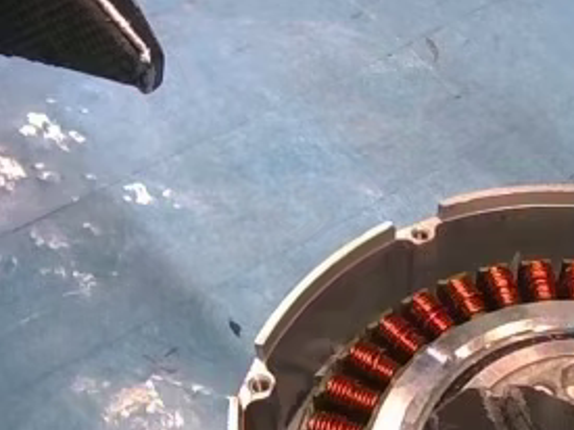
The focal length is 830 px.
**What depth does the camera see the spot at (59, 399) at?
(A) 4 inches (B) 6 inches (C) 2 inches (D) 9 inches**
(B) 6 inches

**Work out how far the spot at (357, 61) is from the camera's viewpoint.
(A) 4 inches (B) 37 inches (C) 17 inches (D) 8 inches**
(D) 8 inches

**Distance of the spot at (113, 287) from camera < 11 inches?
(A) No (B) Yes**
(B) Yes

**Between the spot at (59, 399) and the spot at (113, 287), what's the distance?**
1 inch

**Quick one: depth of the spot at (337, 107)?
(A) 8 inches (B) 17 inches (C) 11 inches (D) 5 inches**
(A) 8 inches

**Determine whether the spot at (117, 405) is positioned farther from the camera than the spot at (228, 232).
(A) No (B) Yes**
(A) No

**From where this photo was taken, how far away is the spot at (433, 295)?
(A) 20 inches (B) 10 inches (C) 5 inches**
(C) 5 inches

